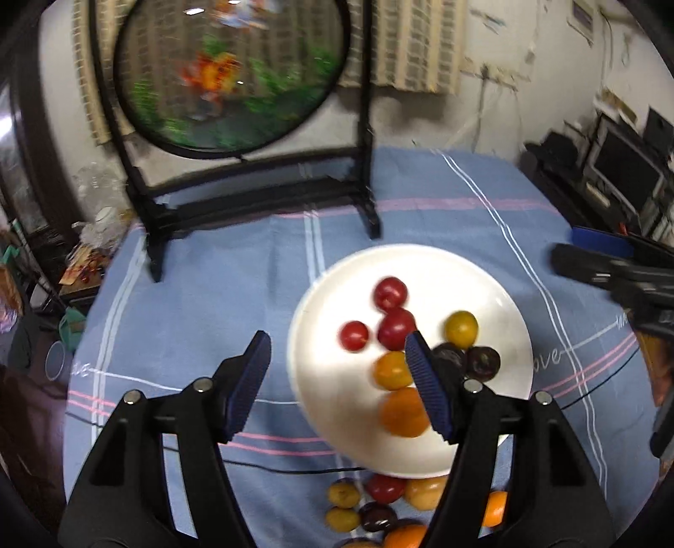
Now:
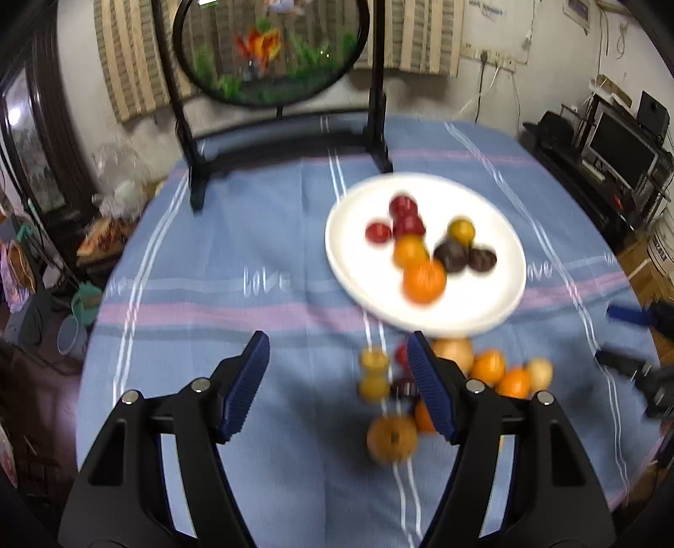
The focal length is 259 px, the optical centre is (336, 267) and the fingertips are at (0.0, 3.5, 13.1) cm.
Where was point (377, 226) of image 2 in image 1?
[355, 329]
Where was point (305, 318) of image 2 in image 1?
[266, 448]
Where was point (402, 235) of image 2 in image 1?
[387, 339]
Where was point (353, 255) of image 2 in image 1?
[325, 368]
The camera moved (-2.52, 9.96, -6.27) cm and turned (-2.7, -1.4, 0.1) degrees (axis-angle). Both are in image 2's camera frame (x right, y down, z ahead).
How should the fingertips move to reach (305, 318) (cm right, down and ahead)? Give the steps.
Same point in image 1: (266, 448)
Lens distortion: too large to triangulate
Depth by eye ≈ 26.0 cm
Right of the camera = (x - centre x) * depth / focal length = (305 - 336) * 26.0 / 259 = -3.1 cm
Down from the camera = (y - centre y) * depth / focal length = (318 - 267) * 26.0 / 259 = 5.1 cm
From the fingertips = (right, down, depth) - fingertips = (-3.1, 5.1, 26.0) - (0.0, 3.5, 13.1) = (-3.1, 1.6, 12.9) cm
Is that point where the fingertips would close? no
